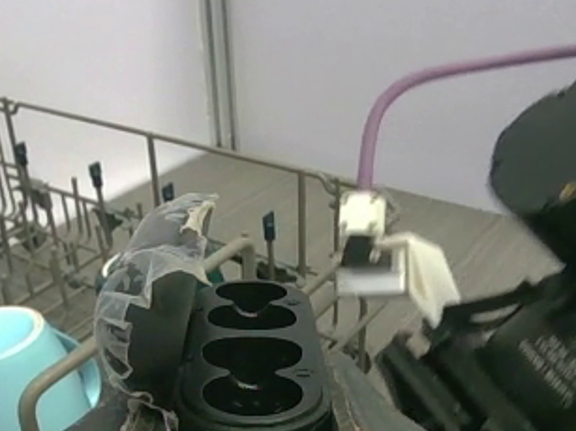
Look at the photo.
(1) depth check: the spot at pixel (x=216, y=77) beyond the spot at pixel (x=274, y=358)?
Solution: yes
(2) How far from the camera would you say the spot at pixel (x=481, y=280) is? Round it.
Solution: 68 centimetres
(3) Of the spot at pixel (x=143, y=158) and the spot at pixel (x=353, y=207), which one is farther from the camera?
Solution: the spot at pixel (x=143, y=158)
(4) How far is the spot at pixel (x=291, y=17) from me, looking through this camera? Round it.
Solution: 93 centimetres
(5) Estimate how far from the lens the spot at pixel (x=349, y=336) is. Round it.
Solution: 59 centimetres
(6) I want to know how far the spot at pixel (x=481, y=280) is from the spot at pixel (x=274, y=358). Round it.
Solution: 59 centimetres
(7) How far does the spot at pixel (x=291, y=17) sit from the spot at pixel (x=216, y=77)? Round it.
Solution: 15 centimetres
